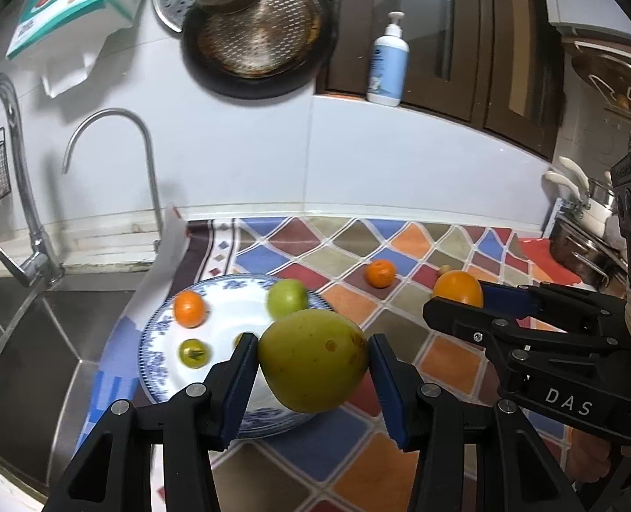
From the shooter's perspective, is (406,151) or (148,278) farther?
(406,151)

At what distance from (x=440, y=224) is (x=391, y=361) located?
0.47 m

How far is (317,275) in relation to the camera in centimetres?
38.6

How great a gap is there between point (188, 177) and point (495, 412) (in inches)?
18.35

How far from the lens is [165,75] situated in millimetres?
297

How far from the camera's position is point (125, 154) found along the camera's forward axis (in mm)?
347

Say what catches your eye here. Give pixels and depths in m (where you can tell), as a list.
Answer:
- large yellow-green pear (314,361): 0.097 m
- blue-rimmed white plate (158,345): 0.234 m
- steel sink (18,345)

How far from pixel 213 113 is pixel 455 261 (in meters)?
0.49

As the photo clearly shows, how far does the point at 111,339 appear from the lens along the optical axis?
228 mm

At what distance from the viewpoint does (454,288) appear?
141 mm

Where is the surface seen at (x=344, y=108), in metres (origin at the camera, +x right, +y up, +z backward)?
(0.047, 0.238, -0.384)

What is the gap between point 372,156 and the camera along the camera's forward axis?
43.7 cm

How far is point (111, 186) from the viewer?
1.204 ft

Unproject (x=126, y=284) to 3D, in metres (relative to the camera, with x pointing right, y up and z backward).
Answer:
(-0.300, -0.041, -0.350)

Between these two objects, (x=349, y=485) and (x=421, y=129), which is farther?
(x=421, y=129)

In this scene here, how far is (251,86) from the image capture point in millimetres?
322

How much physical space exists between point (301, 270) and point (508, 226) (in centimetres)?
55.8

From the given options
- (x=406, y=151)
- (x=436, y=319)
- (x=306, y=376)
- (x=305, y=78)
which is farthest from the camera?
(x=406, y=151)
